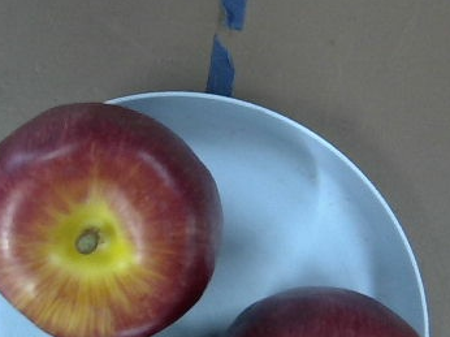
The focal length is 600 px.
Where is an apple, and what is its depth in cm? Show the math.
Location: (95, 214)
Edge pixels: (14, 131), (181, 315)
Span in the image = √((181 − 14)² + (315 − 131)²) = 248 px
True span ≈ 7.5 cm
Depth = focal length × true span / span in the image = 600 × 7.5 / 248 = 18.1 cm
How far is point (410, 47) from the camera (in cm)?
22.4
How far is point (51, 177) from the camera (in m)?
0.17
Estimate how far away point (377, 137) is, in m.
0.23
